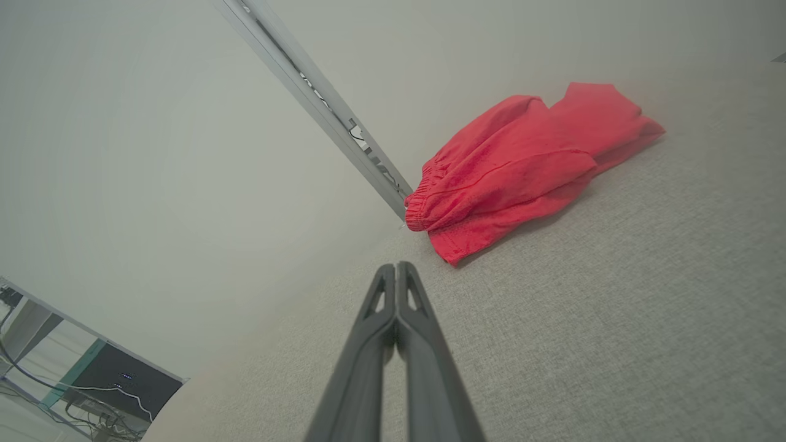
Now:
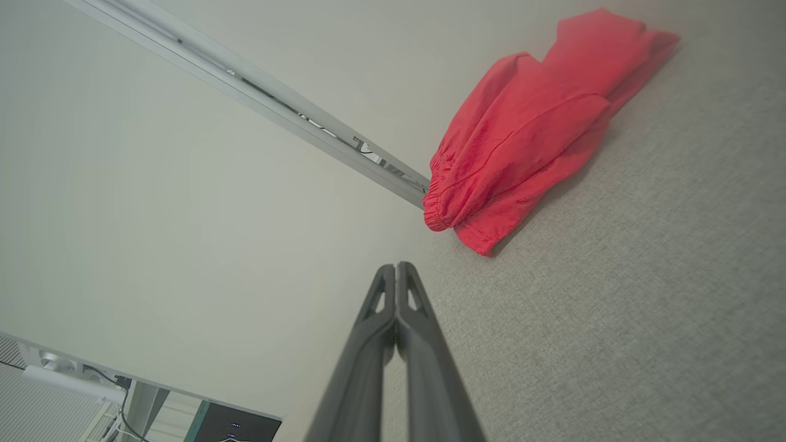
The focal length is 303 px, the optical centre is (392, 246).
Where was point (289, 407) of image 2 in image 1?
[197, 369]
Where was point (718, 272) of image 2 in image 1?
[647, 326]
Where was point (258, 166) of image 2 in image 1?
[242, 113]
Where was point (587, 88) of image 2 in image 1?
[581, 147]
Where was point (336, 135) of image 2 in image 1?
[333, 111]
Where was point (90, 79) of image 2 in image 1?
out of view
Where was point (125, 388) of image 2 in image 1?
[10, 304]
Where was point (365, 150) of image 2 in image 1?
[356, 134]
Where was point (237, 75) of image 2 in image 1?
[251, 13]
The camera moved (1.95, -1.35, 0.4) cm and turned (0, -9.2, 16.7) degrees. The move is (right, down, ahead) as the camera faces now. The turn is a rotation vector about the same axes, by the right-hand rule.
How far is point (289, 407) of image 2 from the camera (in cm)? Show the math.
Same point in image 1: (197, 369)
Lens distortion: small
Corrected for the turn = (197, 369) rotated by (0, 9.2, -16.7) degrees = (298, 400)
Shift in x = 298 - 289 = 9 px, too small to triangulate
Estimated depth ≈ 109.6 cm
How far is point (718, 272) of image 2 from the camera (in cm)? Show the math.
Same point in image 1: (647, 326)
Lens distortion: too large to triangulate
Estimated depth ≈ 12.8 cm
